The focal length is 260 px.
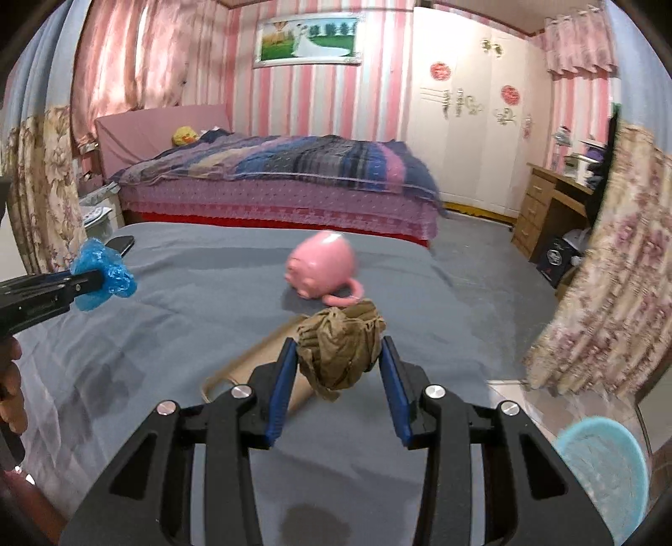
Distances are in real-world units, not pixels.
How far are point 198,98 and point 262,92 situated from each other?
0.81 meters

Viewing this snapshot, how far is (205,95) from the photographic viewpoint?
2.27m

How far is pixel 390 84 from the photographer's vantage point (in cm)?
232.1

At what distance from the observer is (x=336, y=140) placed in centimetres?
226.6

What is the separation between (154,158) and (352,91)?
2221 millimetres

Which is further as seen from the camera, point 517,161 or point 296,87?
point 296,87

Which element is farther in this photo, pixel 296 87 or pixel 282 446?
pixel 296 87

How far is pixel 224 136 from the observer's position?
240.2cm

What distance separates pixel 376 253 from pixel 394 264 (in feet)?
0.12

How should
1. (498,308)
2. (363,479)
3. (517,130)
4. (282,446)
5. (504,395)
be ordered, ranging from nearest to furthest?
(363,479) < (282,446) < (504,395) < (498,308) < (517,130)

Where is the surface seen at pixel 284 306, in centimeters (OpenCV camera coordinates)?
(-6.5, 3.9, 32.2)

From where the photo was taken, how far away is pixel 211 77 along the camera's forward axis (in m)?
2.24

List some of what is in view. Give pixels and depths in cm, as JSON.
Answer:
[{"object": "blue bag", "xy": [121, 281], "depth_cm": 17.1}, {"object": "paper wad", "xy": [342, 347], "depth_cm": 11.5}]

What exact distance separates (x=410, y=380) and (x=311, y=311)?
9.52 inches

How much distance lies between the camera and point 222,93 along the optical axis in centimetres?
254.8

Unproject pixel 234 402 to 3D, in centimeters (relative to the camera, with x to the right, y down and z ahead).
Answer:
(-3.0, 3.8, 6.7)

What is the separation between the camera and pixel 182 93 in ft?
6.05

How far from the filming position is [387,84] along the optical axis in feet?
7.64
